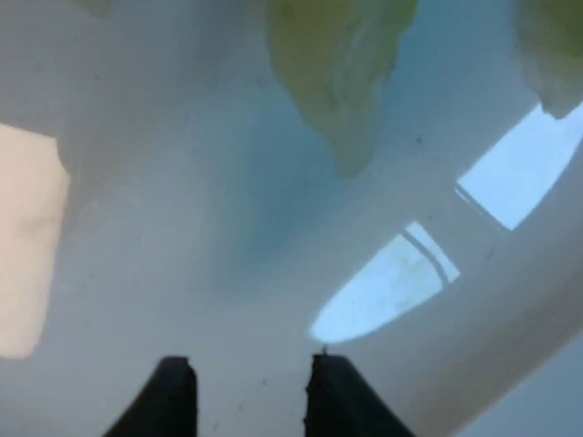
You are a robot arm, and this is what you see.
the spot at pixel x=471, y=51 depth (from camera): 154 mm
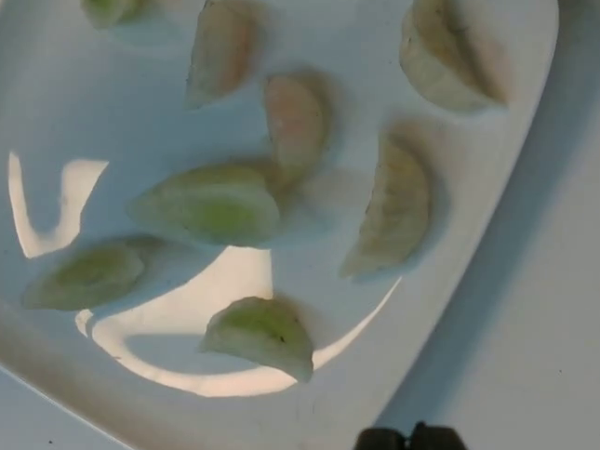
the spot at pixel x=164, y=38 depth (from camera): 374 mm
